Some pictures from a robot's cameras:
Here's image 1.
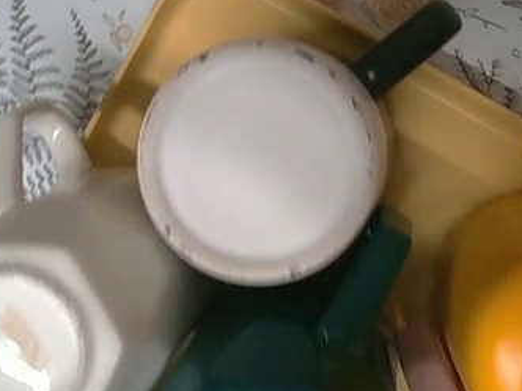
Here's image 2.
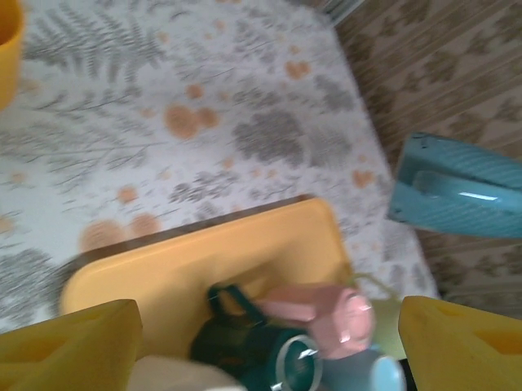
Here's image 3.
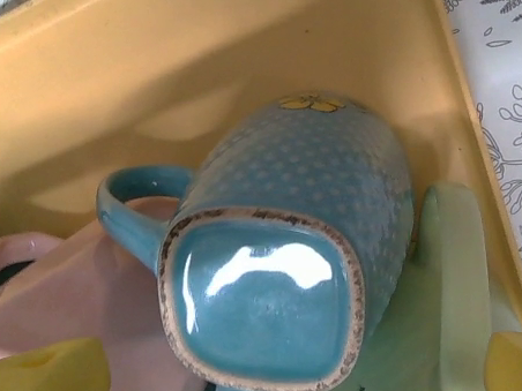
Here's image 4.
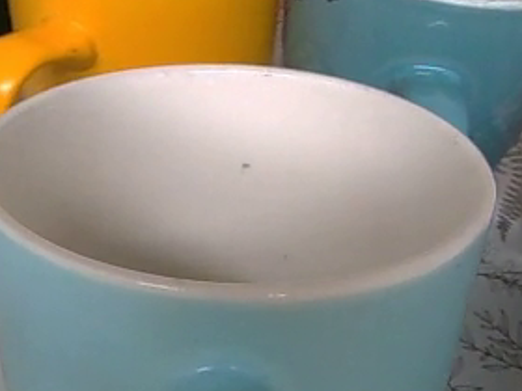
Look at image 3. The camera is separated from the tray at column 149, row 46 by 19.9 cm.
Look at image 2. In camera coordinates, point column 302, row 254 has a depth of 45.3 cm.
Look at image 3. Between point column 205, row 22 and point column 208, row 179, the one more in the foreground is point column 208, row 179.
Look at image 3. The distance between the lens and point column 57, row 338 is 12.9 cm.
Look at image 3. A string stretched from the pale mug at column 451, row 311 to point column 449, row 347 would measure 1.0 cm.
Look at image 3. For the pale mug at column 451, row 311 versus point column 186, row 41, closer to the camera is the pale mug at column 451, row 311.
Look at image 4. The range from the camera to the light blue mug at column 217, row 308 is 8.2 cm.
